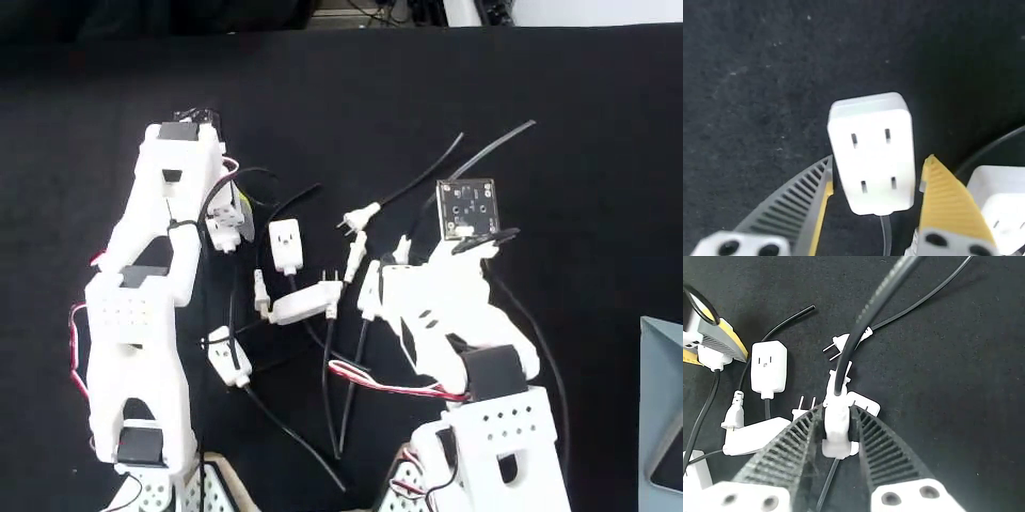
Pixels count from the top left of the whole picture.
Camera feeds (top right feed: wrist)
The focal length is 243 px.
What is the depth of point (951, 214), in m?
0.084
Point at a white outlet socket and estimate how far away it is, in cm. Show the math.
Pixel: (871, 151)
Edge pixels: (836, 162), (913, 149)
Apparent size = √((913 − 836)² + (162 − 149)²) = 78 px
Physical size ≈ 2.7 cm
Depth = focal length × physical size / apparent size = 243 × 2.7 / 78 = 8.4 cm
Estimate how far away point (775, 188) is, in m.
0.118
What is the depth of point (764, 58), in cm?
8.4
